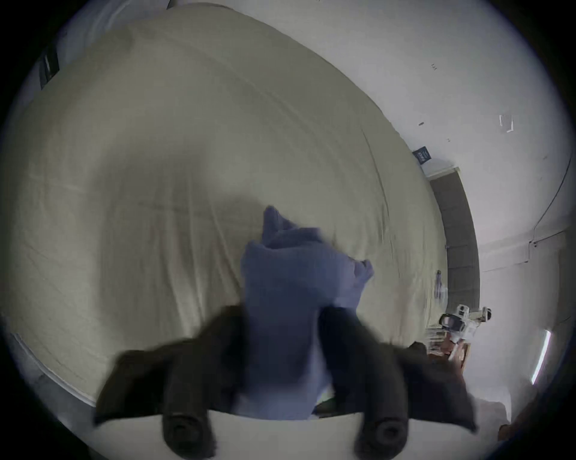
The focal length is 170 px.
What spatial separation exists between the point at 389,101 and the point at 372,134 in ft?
1.937

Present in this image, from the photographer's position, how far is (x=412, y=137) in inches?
34.39

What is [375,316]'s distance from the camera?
0.272 m

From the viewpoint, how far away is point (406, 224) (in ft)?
1.460

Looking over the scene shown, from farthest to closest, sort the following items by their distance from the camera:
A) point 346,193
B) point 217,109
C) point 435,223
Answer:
point 435,223
point 346,193
point 217,109

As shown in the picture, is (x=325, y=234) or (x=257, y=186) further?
(x=325, y=234)

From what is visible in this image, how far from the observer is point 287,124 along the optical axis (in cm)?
22.7

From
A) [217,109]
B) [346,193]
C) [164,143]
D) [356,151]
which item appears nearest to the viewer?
[164,143]

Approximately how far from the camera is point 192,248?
5.35 inches

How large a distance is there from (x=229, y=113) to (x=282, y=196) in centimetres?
13.0

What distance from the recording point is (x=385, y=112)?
0.763 meters

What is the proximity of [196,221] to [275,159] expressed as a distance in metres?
0.122

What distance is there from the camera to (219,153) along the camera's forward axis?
16.3 centimetres

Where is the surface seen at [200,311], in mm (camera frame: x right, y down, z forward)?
(-79, 73, 129)

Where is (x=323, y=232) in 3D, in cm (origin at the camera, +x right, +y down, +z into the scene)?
(4.7, 0.2, 22.4)

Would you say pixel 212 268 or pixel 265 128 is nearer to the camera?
pixel 212 268

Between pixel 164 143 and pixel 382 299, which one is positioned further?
pixel 382 299

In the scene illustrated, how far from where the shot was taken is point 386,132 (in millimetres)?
600

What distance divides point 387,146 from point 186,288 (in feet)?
2.380

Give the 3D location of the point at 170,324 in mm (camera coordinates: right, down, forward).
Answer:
(-103, 82, 110)

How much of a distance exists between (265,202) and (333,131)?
0.237 metres

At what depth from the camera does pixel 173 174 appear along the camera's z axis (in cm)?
13.4

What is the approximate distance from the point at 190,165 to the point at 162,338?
0.166 m
